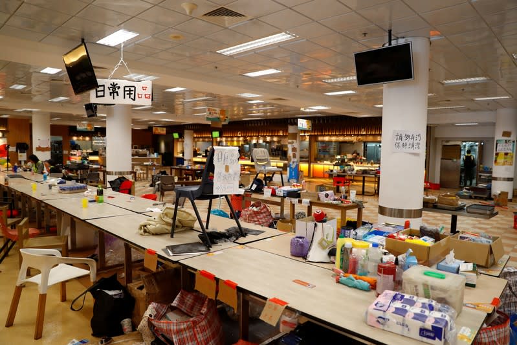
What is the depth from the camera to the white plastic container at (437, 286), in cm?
181.4
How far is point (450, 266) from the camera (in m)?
2.23
